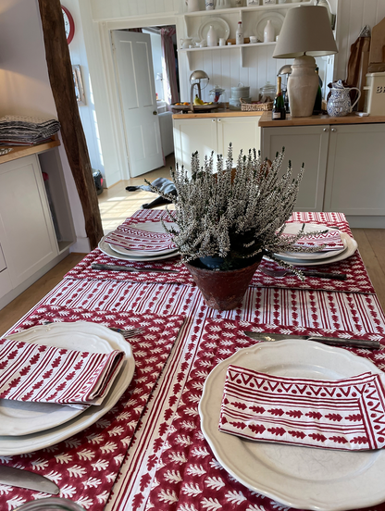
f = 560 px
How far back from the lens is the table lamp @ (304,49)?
3.11 m
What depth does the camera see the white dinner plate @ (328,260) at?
1.46 m
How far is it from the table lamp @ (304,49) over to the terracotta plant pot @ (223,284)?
2.28 m
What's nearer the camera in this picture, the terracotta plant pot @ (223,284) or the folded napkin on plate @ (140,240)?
the terracotta plant pot
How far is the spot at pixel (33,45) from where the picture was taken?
3.08 m
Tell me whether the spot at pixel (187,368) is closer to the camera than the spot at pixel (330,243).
yes
